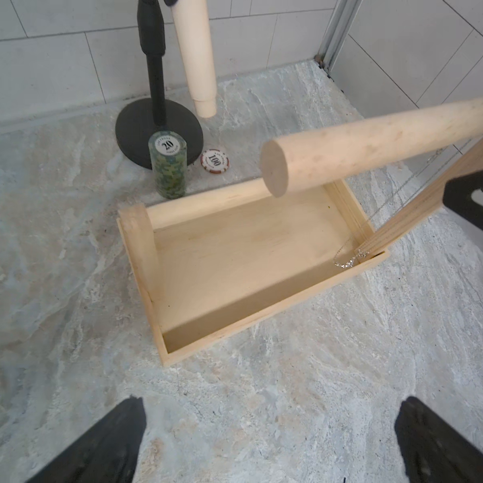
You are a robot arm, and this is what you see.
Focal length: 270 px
If the goal is to get the green patterned roll nearer the photo's vertical midline, should I tap its left or right side?
left
Relative to the green patterned roll, is the camera's pointing error a rightward one?
yes
Seen from the wrist camera, should the robot steer its gripper left or right to approach the red-white chip at pixel 215,163?
left
